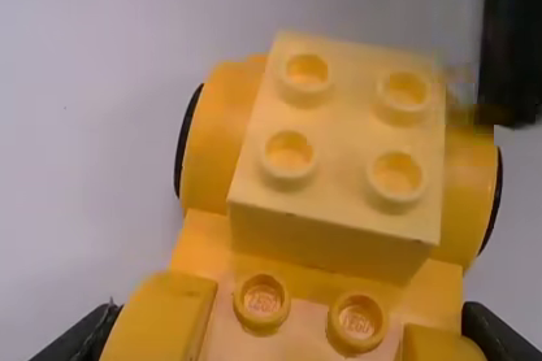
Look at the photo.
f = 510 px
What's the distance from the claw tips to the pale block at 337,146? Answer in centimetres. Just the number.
4.1
